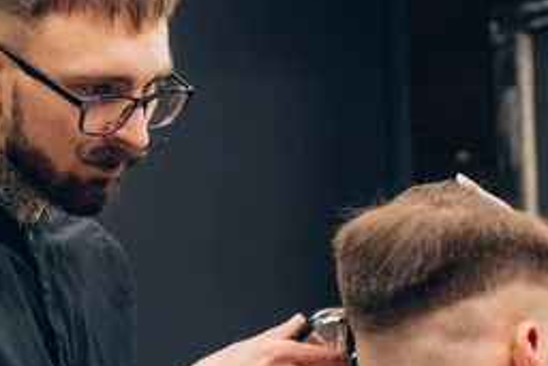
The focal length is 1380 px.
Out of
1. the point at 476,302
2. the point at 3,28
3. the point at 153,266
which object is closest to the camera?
the point at 476,302

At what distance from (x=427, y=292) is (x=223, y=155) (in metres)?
1.60

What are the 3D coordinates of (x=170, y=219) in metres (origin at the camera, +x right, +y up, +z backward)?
(-0.23, -0.08, -3.01)

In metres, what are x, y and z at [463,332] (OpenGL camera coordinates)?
(0.22, -0.17, -1.56)

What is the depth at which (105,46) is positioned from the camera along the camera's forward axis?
1.84m

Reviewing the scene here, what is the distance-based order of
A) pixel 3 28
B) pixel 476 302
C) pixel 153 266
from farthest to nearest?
pixel 153 266 → pixel 3 28 → pixel 476 302

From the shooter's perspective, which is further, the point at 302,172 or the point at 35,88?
the point at 302,172

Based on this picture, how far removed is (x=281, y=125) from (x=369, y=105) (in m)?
0.32

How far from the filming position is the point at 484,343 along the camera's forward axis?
1555 millimetres

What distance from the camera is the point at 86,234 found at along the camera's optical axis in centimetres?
216

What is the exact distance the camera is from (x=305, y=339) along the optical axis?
1753mm

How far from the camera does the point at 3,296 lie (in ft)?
6.10

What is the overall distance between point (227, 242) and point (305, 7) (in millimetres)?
655

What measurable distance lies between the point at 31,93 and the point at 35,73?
0.03 meters

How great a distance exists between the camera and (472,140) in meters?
3.38

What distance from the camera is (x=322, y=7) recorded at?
3.45 metres

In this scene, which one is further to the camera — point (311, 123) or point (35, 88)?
point (311, 123)

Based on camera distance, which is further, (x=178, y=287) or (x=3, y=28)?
(x=178, y=287)

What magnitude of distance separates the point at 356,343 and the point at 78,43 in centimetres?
55

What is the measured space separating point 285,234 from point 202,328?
360mm

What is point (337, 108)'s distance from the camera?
344 cm

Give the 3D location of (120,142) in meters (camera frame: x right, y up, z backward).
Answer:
(-0.20, 0.05, -1.86)

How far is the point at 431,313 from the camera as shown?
1579 millimetres
